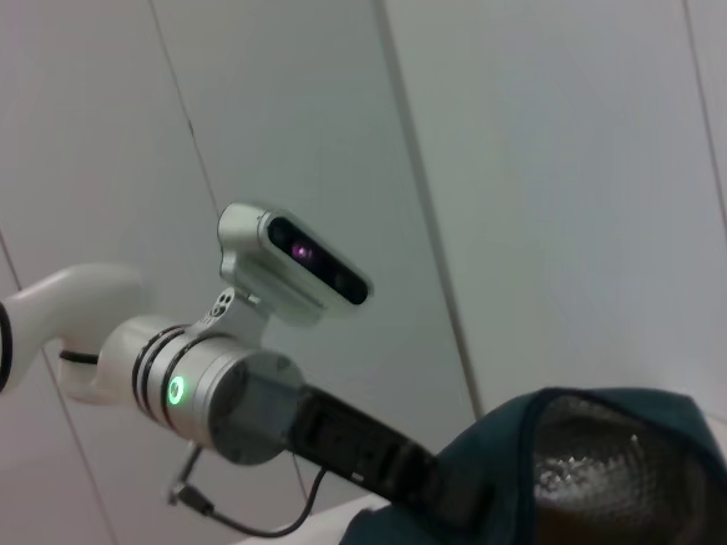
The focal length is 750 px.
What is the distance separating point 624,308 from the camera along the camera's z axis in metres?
0.77

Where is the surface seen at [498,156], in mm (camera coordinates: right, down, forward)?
(174, -150, 971)

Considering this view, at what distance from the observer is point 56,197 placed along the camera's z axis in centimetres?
135.2

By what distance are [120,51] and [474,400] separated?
905 millimetres

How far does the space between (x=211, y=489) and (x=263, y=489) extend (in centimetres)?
9.8

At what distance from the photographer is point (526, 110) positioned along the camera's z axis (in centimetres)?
84.7

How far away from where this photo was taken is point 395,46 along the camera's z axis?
4.190 feet

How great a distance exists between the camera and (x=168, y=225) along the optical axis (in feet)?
4.51

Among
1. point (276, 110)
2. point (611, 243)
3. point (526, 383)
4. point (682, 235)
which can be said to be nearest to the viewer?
point (682, 235)

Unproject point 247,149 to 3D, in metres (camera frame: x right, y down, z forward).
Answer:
(-0.207, -0.221, 1.356)

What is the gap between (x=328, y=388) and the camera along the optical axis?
1.47m

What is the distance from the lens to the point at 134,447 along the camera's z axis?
147.9cm

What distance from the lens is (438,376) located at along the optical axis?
4.846 feet

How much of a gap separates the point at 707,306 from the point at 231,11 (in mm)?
971

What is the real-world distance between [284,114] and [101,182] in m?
0.34

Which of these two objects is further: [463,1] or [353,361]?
[353,361]

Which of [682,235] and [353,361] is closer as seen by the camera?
[682,235]

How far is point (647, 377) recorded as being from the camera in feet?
2.53

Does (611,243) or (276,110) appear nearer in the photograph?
(611,243)

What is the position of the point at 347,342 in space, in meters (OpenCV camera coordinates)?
(-0.031, 0.134, 1.450)

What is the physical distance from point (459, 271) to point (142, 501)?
779mm

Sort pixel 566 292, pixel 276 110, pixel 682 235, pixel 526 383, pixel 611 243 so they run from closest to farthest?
1. pixel 682 235
2. pixel 611 243
3. pixel 566 292
4. pixel 526 383
5. pixel 276 110

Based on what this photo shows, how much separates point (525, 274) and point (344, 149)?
49.4 cm
